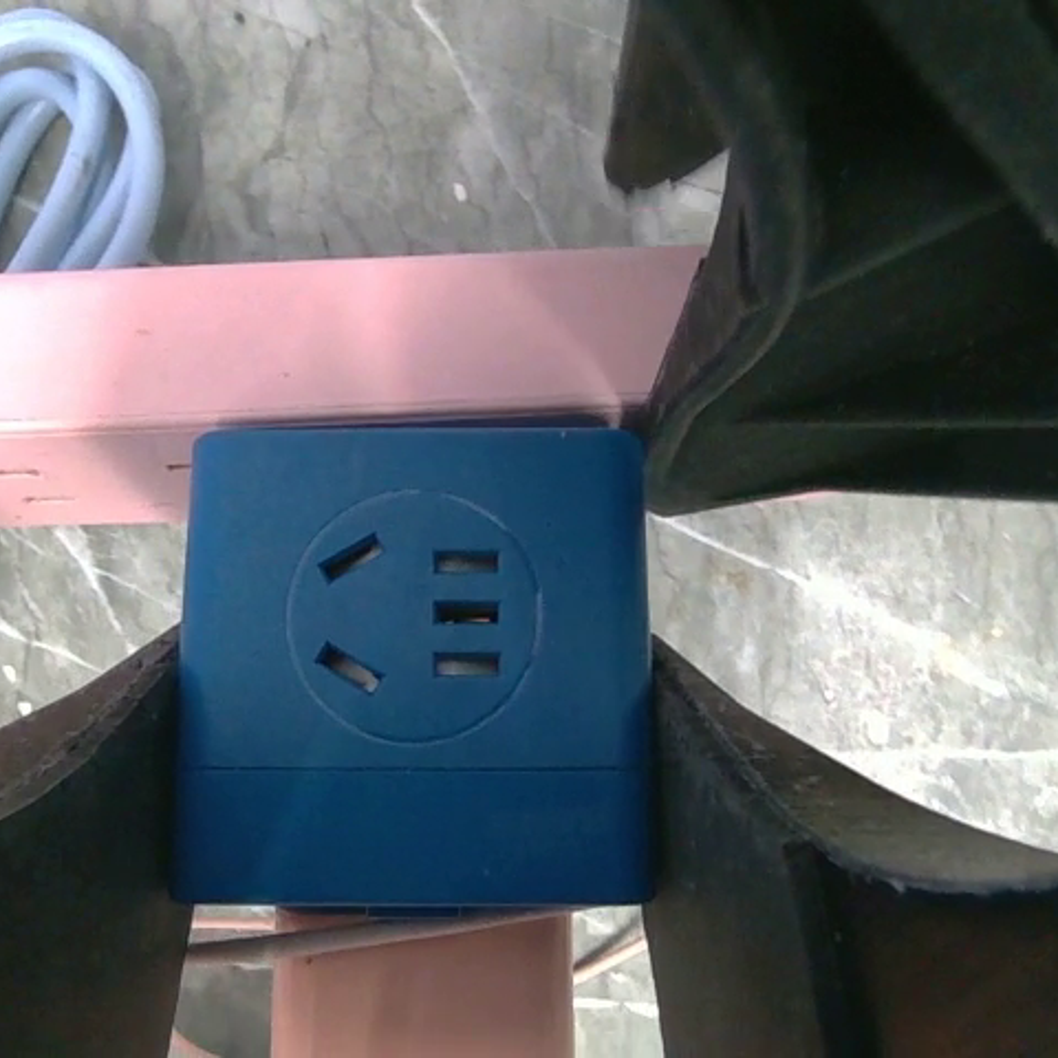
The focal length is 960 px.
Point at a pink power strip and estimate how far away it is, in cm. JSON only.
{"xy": [20, 395], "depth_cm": 12.9}
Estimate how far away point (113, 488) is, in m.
0.149
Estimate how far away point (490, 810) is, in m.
0.111
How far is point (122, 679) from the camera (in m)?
0.117
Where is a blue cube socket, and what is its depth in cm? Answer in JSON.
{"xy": [415, 728], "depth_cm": 11.2}
